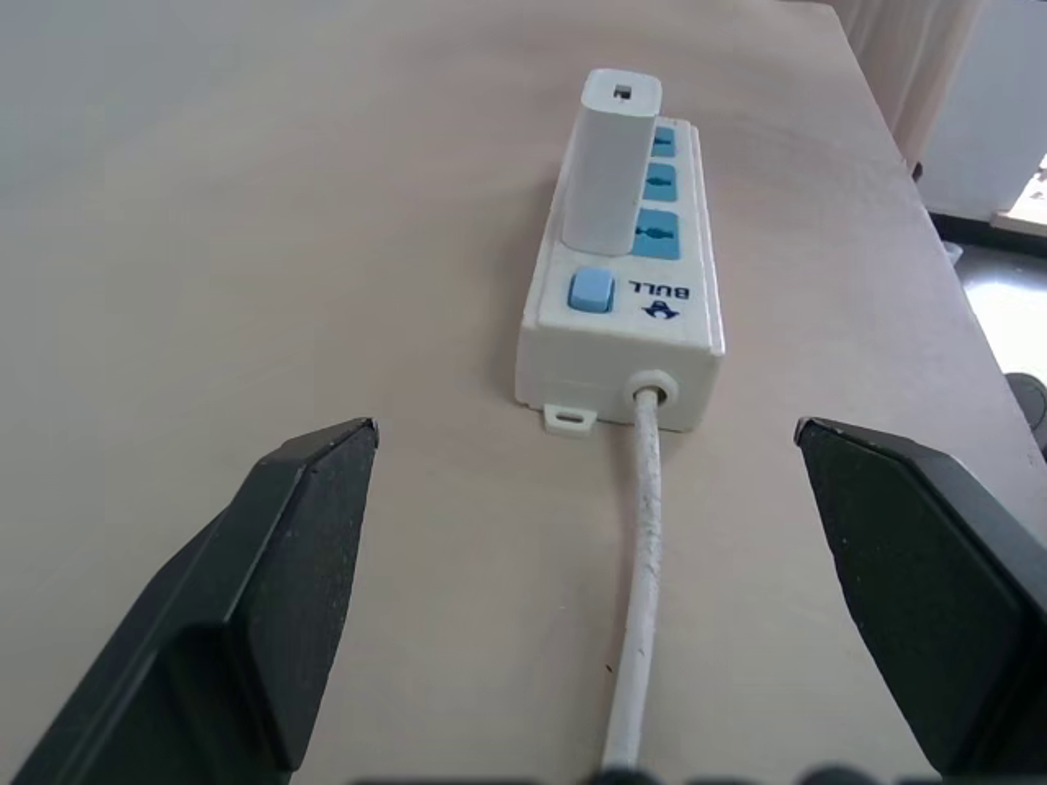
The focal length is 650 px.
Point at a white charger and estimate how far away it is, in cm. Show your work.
Position in the image: (611, 159)
Edges: (589, 253), (625, 70)
Span in the image = sqrt((625 - 589)^2 + (253 - 70)^2) = 187 px
Real span ≈ 5.3 cm
Depth = focal length * real span / span in the image = 650 * 5.3 / 187 = 18.4 cm
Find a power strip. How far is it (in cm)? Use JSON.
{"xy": [630, 319], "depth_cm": 17.8}
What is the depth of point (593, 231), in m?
0.19
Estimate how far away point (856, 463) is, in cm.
8.6
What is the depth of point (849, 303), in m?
0.26
